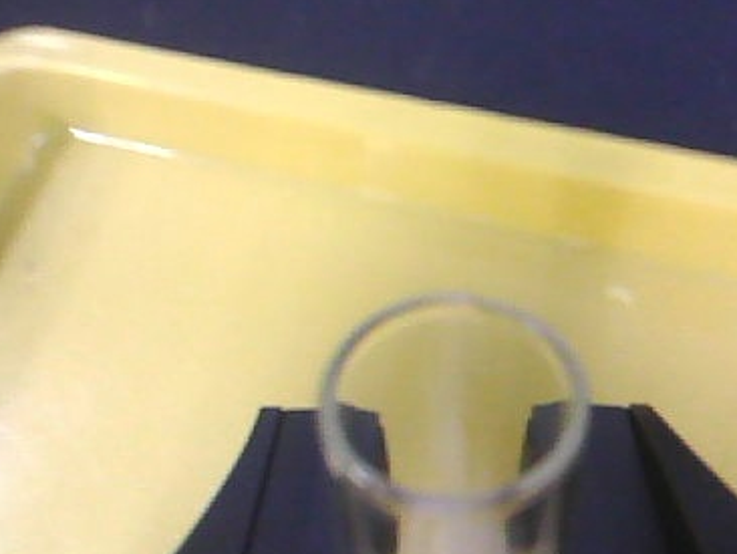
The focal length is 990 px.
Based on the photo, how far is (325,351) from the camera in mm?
310

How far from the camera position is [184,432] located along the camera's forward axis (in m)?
0.31

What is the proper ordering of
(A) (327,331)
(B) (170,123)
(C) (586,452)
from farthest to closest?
(B) (170,123) → (A) (327,331) → (C) (586,452)

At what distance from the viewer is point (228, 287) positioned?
1.076 ft

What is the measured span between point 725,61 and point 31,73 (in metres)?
0.23

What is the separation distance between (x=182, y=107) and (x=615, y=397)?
0.547ft

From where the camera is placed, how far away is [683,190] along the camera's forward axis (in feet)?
0.87

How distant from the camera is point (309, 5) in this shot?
364mm

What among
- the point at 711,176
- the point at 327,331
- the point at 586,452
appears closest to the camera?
the point at 586,452

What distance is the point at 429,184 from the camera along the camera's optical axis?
30.5cm

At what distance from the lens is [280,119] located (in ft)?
1.02

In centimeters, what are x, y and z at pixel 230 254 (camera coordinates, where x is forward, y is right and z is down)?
(33.2, -4.5, -0.7)

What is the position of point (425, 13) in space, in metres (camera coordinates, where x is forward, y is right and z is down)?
(0.348, 0.020, -0.094)

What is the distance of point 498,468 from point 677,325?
0.17 metres

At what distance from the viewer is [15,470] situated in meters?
0.32

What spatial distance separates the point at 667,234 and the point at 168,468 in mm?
163

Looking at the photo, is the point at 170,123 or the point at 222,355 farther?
the point at 170,123

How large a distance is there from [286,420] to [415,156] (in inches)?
7.66

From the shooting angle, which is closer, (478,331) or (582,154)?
(478,331)

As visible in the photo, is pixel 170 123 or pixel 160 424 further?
pixel 170 123

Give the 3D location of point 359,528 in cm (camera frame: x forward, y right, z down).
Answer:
(9.2, -0.1, 2.3)

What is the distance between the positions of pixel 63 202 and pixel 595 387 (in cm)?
19.6

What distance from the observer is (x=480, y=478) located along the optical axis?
150 mm
